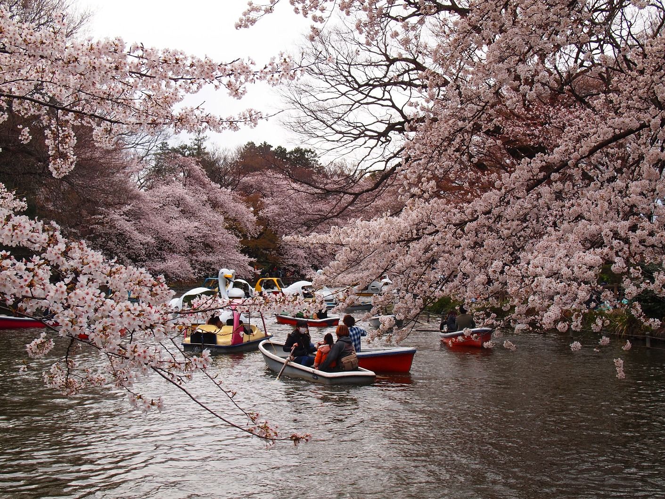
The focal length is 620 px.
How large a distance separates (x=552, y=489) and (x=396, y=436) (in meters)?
2.73

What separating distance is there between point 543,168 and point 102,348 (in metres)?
10.2

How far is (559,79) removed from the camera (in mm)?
12227

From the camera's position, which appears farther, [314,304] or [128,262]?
[128,262]

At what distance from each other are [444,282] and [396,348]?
6258 mm

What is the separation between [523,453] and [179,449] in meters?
4.84

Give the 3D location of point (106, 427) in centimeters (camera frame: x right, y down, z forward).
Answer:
(-363, 286, 1001)

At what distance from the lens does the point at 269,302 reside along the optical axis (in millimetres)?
5078

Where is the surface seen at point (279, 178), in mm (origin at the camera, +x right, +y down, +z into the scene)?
(-1960, -2593, 22875)

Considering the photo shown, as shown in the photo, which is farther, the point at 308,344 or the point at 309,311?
the point at 308,344

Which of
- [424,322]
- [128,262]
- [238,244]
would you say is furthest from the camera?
[238,244]

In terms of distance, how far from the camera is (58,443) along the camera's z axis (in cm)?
909

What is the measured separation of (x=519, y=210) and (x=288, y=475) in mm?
4445

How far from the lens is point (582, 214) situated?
23.8 ft

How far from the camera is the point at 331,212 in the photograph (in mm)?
18484

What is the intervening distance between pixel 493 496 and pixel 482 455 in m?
1.40

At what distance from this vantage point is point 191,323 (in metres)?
4.35

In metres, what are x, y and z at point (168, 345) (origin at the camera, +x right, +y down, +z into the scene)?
(-5.00, 2.93, 18.91)

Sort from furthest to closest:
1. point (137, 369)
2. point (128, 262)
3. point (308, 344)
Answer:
point (128, 262)
point (308, 344)
point (137, 369)

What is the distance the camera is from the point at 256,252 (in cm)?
5003

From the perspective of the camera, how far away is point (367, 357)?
583 inches

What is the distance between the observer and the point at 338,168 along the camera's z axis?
52562 mm

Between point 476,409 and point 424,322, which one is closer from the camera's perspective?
point 476,409
